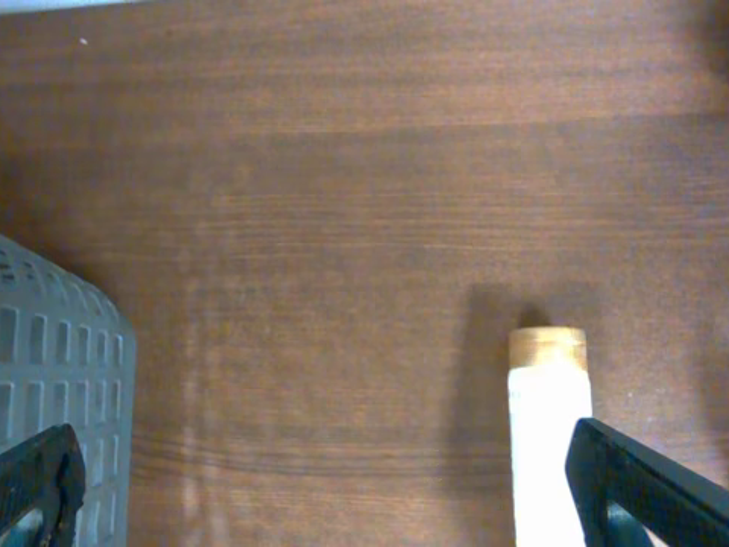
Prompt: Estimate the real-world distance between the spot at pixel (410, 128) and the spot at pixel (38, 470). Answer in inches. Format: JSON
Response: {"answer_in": 15.0}

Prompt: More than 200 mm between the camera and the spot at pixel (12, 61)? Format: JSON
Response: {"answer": true}

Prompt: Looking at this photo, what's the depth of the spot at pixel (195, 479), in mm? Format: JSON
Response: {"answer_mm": 364}

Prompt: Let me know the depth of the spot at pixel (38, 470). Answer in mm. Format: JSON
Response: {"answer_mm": 80}

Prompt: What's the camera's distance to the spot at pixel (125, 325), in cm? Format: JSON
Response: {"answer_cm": 37.0}

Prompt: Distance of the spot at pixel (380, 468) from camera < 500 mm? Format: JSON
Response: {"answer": true}

